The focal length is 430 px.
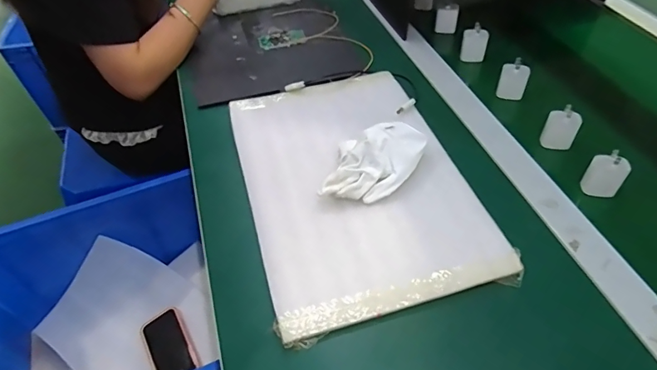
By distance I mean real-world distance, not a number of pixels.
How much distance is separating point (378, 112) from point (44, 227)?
2.068 feet

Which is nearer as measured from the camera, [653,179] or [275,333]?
[275,333]

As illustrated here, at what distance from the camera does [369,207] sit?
0.534 metres

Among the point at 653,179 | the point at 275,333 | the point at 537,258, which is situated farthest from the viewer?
the point at 653,179

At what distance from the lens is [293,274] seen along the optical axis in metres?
0.479

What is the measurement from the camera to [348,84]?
71.0cm

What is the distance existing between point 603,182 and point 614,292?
0.161 metres

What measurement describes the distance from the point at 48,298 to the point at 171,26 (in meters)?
0.585

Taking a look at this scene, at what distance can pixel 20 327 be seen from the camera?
86.0cm

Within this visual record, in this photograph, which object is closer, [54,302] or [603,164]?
[603,164]

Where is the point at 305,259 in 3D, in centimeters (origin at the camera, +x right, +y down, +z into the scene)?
(-2.6, 8.5, 49.1)

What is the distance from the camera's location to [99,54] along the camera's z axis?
686 mm

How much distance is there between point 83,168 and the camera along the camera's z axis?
98.0 cm

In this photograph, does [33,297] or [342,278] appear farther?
[33,297]

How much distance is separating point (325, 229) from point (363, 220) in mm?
48

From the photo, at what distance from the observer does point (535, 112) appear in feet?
2.375

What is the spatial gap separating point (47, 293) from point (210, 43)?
1.916 ft

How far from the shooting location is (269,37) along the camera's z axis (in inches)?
31.97

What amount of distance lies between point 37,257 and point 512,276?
82.5 centimetres

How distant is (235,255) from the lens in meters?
0.499

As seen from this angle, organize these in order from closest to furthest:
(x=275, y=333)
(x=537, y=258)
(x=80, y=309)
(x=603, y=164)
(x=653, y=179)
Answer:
(x=275, y=333) < (x=537, y=258) < (x=603, y=164) < (x=653, y=179) < (x=80, y=309)

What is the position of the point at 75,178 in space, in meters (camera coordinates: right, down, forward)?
(-0.565, -0.013, 0.995)

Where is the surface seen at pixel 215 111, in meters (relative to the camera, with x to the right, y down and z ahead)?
(-0.174, -0.114, 0.686)
